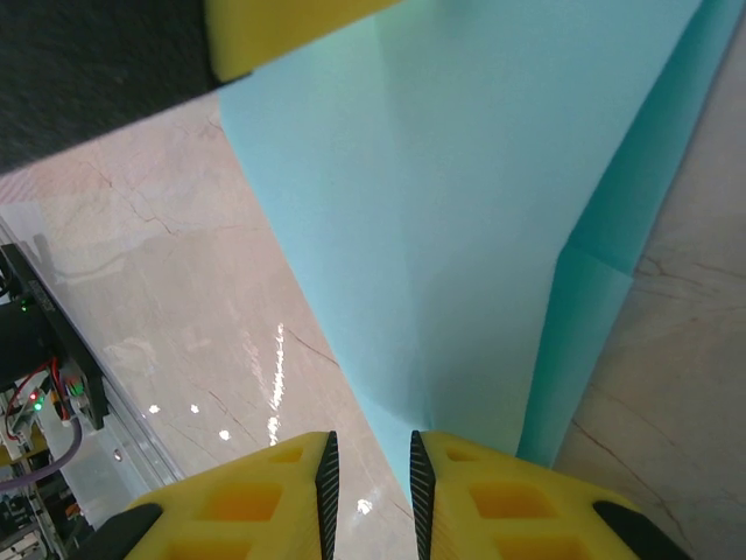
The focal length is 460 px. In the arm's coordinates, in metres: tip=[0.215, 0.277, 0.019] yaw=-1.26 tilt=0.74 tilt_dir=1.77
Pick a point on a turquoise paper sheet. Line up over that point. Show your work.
Turquoise paper sheet: pixel (426, 152)
Going straight down, the gripper lands at: (413, 423)
Error right in the image ≈ 0.003 m
Error up in the image ≈ 0.058 m
Image right, in the arm's axes = (cos(yaw), sin(yaw)) = (cos(-1.26), sin(-1.26)) = (0.306, -0.952)
Image up, in the arm's axes = (-sin(yaw), cos(yaw)) = (0.952, 0.306)
Move = error right × image right + error up × image up = 0.003 × (0.306, -0.952) + 0.058 × (0.952, 0.306) = (0.056, 0.015) m
Goal = tip + move = (0.215, 0.277) + (0.056, 0.015) = (0.271, 0.292) m
Length of the move = √(0.056² + 0.015²) = 0.058 m
Lined up to begin with (within 0.02 m)? 0.058 ≥ 0.02, so no
